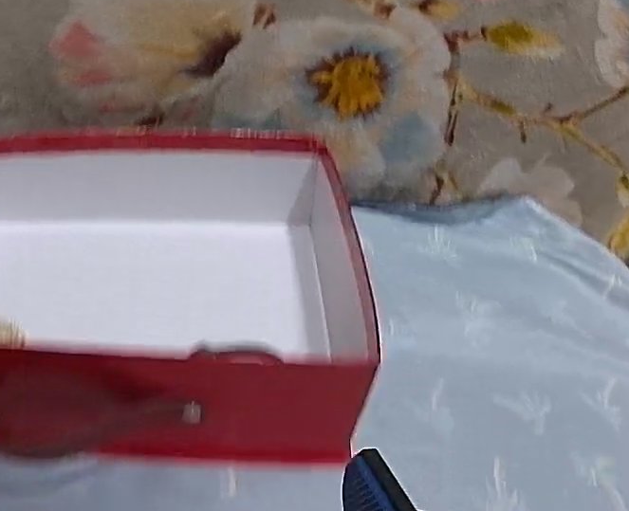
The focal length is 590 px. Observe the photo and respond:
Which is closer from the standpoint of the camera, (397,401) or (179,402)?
(179,402)

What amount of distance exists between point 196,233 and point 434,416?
25.3cm

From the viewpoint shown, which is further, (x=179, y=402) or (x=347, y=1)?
(x=347, y=1)

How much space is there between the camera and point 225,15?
1.505 ft

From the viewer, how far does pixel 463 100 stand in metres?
0.527

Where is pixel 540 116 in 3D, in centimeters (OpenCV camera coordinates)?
(22.1, -13.3, 52.6)

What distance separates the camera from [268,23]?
1.540ft

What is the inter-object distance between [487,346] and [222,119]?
30.2cm

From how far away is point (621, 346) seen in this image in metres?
0.479

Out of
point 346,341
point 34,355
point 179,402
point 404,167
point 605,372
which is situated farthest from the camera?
point 404,167

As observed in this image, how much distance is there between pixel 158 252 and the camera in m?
0.480

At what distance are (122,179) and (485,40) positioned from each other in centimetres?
34.3

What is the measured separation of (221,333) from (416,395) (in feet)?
0.484

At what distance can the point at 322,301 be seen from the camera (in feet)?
1.498

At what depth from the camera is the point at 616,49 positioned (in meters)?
0.479

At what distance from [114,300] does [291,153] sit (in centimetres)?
18.9

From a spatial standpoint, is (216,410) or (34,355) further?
(216,410)

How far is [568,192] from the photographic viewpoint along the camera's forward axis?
580 millimetres

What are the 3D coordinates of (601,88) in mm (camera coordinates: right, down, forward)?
(284, -161, 504)

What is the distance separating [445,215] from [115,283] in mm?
317

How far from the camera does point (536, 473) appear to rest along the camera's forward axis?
35.8 cm

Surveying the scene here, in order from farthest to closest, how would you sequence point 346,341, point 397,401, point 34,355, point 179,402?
1. point 397,401
2. point 346,341
3. point 179,402
4. point 34,355

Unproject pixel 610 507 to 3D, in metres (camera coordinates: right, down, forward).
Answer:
(0.210, 0.157, 0.335)
